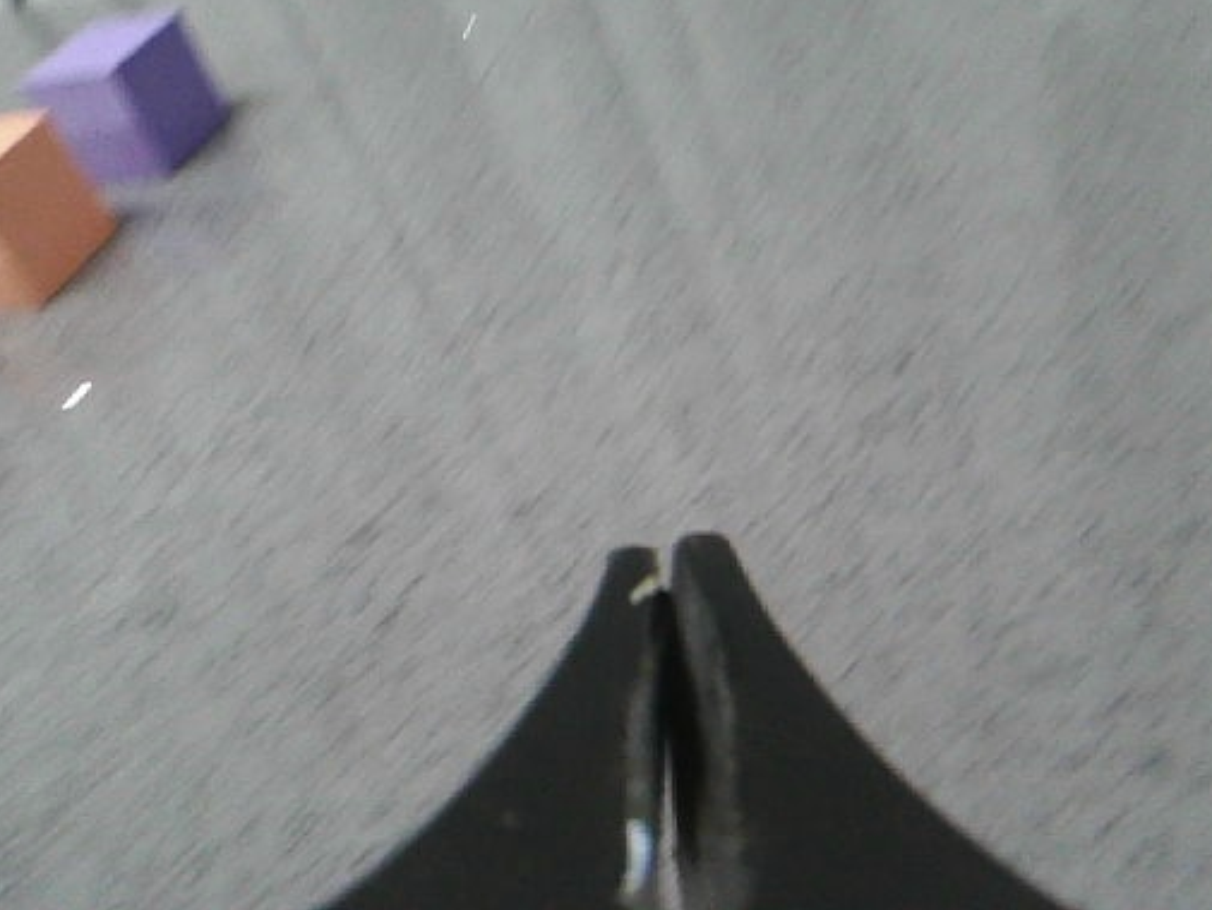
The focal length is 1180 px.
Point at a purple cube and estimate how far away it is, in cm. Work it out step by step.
Location: (135, 106)
Edge pixels: (83, 30), (186, 159)
Apparent span = sqrt((186 - 83)^2 + (159 - 30)^2) = 165 px
True span: about 8.3 cm
Depth = focal length * true span / apparent span = 1180 * 8.3 / 165 = 59.4 cm
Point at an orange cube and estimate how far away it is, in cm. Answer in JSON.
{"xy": [3, 214], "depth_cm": 50.4}
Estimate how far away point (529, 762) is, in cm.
7.6
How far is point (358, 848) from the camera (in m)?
0.272
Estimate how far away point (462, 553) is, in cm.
33.7
